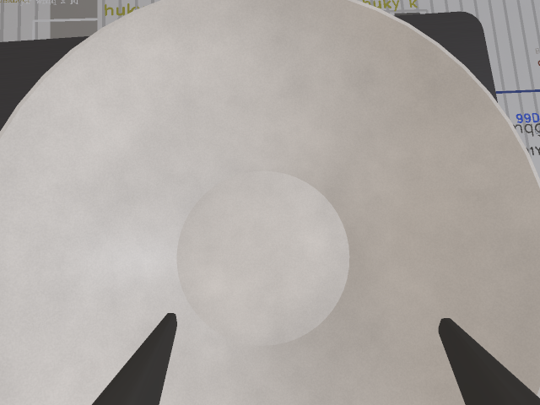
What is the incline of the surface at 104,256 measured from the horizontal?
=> 42°.
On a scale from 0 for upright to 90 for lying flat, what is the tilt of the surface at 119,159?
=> 45°.
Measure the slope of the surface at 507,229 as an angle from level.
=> 56°.
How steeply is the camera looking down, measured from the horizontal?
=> 82°.
